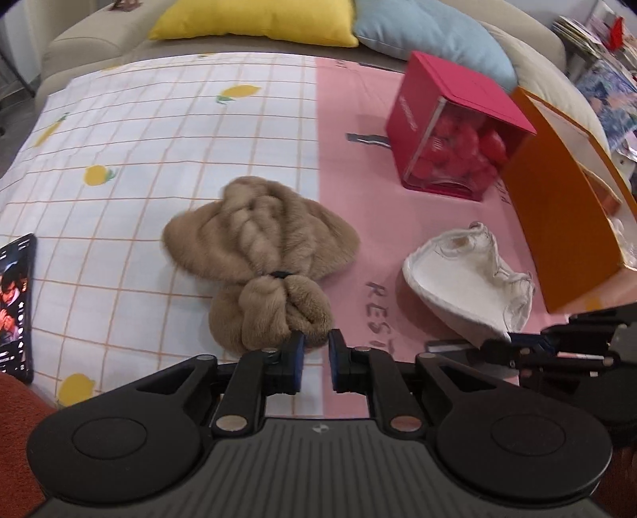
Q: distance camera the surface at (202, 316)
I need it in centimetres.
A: Somewhere near 20.8 centimetres.
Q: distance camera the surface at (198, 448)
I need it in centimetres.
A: Somewhere near 4.9 centimetres.
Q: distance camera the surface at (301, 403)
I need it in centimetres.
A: Somewhere near 18.9 centimetres.
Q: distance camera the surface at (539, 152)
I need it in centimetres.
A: Somewhere near 27.0 centimetres.
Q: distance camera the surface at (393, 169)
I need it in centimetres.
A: Somewhere near 31.4 centimetres.
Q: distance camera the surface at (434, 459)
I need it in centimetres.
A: Somewhere near 4.8 centimetres.
